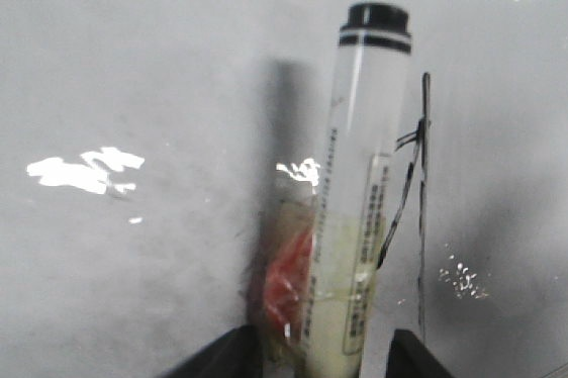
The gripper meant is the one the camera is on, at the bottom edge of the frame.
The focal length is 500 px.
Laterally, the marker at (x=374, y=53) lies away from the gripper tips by 1.0 cm right.
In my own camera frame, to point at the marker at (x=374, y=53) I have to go up.
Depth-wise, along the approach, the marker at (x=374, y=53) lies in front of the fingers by 0.6 cm.
